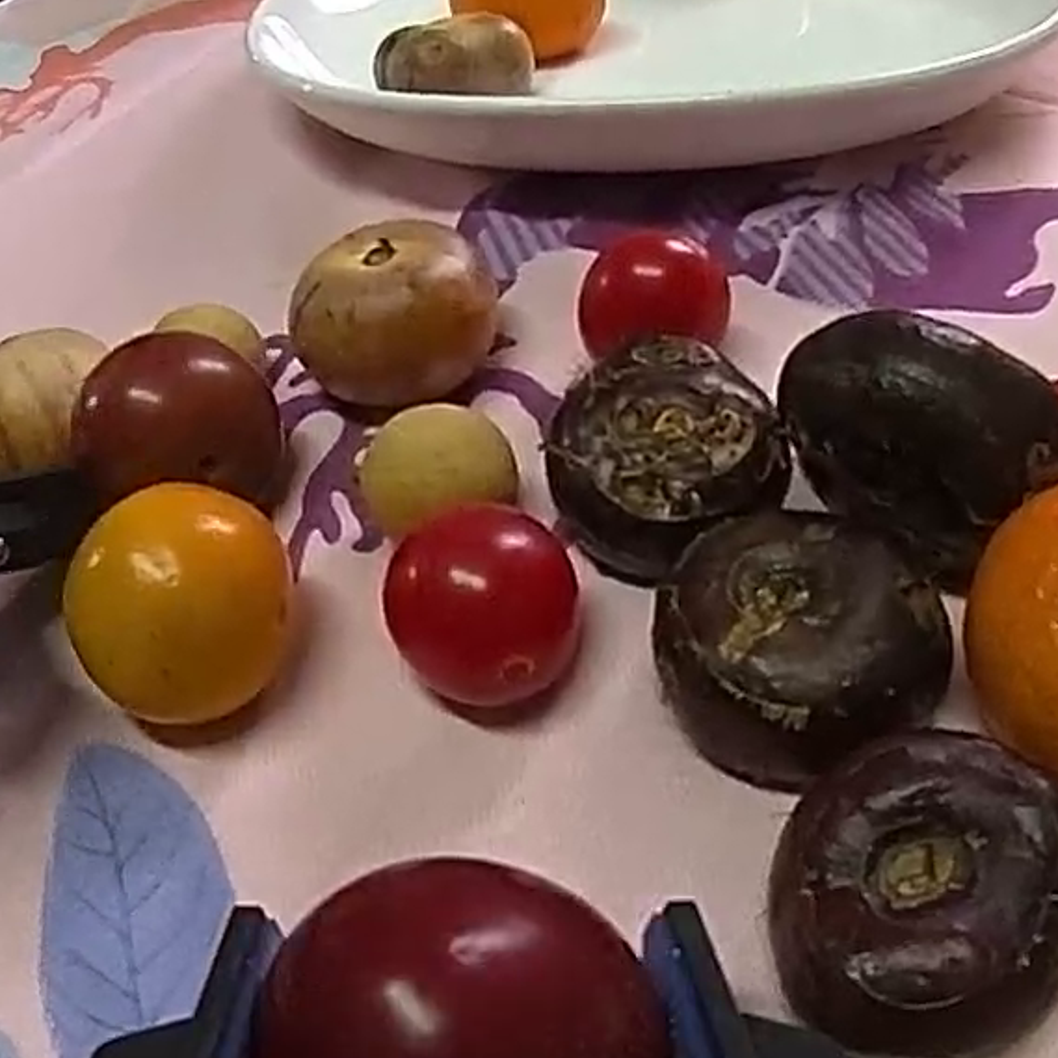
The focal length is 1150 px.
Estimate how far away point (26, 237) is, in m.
0.317
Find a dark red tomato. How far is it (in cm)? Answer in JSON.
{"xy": [462, 1032], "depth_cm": 9.4}
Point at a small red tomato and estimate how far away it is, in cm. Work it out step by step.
Pixel: (482, 588)
Endpoints: (439, 513), (532, 697)
Size in pixels = sqrt((532 - 439)^2 + (697 - 513)^2) = 206 px
Real size ≈ 3.1 cm
Distance = focal length * real size / size in pixels = 1150 * 3.1 / 206 = 17.3 cm
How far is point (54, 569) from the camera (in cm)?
21.8
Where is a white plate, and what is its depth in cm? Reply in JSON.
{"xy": [915, 0], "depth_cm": 31.4}
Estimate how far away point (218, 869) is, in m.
0.168
